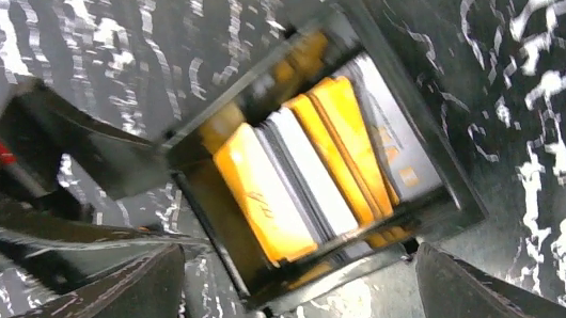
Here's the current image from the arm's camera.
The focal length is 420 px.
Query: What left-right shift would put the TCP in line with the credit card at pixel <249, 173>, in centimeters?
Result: 3.5cm to the left
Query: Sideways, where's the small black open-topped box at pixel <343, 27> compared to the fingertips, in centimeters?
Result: 2.0cm to the right
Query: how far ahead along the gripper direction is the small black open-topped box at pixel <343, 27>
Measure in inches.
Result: 4.4in
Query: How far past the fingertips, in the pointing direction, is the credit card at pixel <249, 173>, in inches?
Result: 4.3in
